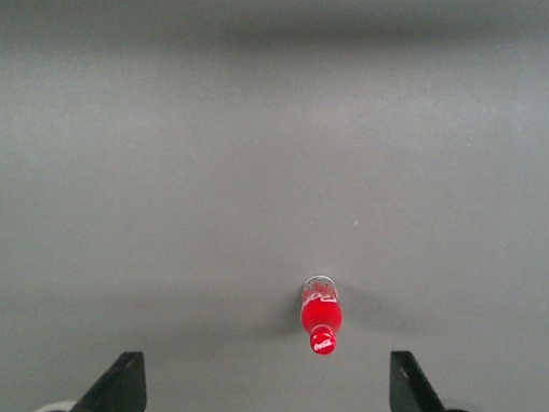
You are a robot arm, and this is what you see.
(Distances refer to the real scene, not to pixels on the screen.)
Prompt: what is distance between the point at <262, 237> and the point at <217, 305>
Response: Approximately 12.4 centimeters.

Prompt: Let me know the depth of the point at <217, 305>.
Response: Approximately 64.2 centimeters.

Prompt: Judging from the image, how far is the point at <523, 298> from the point at <291, 388>?
Response: Approximately 37.1 centimeters.

Prompt: What's the camera's distance to the point at <177, 275>?
Response: Approximately 64.2 centimeters.

